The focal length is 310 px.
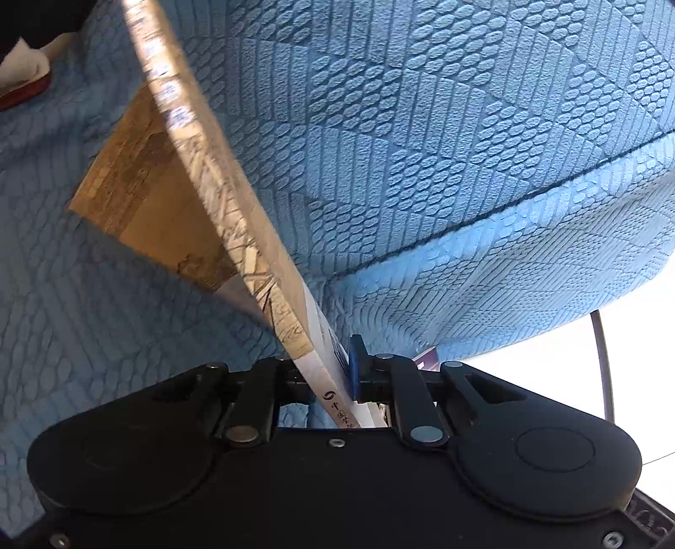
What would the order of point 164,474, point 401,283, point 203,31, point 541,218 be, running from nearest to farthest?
point 164,474 < point 203,31 < point 541,218 < point 401,283

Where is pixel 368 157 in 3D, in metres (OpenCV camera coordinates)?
(0.025, -0.086, 0.237)

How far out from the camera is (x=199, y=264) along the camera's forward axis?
206 mm

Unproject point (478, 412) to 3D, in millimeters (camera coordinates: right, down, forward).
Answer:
(34, 35, 65)

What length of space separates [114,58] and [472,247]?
0.35 metres

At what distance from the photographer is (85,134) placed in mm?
144

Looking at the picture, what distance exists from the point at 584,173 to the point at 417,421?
0.28 meters

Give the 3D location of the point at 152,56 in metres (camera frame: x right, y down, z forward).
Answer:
(-0.055, -0.063, 0.066)

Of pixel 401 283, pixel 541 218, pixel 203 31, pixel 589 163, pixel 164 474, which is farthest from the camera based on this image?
pixel 401 283

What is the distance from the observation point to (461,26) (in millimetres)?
149

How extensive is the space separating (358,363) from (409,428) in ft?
0.15

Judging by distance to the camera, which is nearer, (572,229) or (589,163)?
(589,163)

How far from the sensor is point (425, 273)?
1.023 feet

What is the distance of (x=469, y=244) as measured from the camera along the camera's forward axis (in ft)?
0.92

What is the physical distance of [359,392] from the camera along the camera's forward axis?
9.8cm

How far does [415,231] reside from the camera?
282 millimetres

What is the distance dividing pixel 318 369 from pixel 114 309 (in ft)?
0.45

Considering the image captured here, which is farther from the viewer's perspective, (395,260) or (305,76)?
(395,260)

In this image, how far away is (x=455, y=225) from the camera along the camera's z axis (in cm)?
27.0

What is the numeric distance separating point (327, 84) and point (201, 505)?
0.757 ft

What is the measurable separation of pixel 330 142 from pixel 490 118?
0.12m

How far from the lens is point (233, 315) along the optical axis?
0.23 metres

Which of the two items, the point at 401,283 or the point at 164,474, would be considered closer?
the point at 164,474
